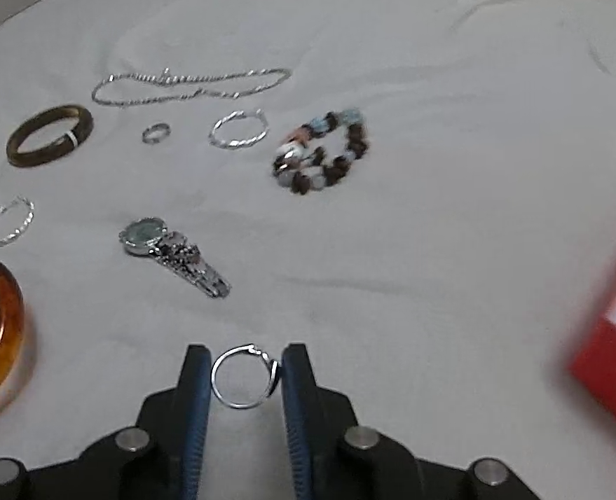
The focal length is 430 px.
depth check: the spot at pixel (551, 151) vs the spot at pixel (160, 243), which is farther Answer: spot at pixel (551, 151)
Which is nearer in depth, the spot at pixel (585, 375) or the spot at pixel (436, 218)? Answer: spot at pixel (585, 375)
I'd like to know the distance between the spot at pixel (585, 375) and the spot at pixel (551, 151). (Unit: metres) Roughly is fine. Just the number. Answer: 0.16
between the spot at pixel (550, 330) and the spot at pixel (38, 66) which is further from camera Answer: spot at pixel (38, 66)
